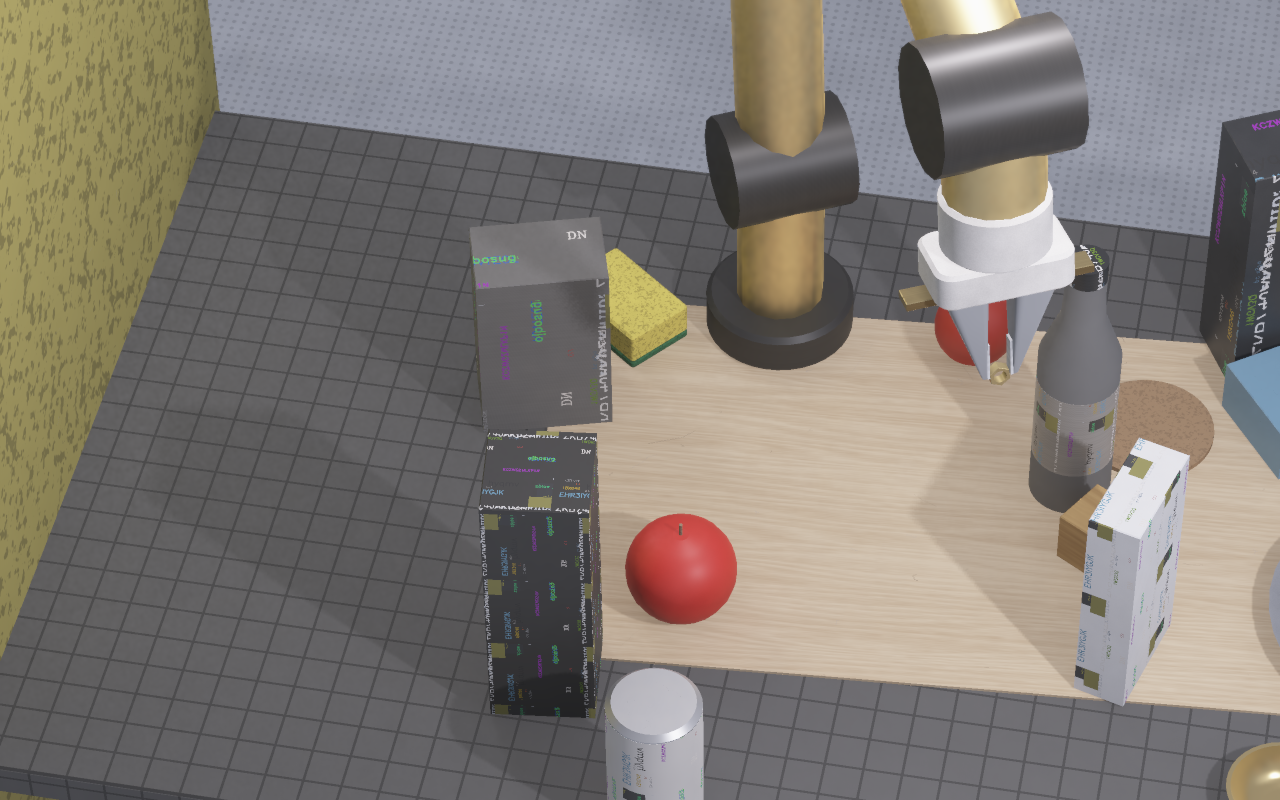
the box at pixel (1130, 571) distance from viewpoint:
10ft
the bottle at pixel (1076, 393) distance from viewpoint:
10ft
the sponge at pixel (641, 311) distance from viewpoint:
11ft
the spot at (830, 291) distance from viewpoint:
11ft
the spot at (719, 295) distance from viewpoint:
11ft
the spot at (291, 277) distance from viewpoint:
11ft
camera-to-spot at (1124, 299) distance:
11ft
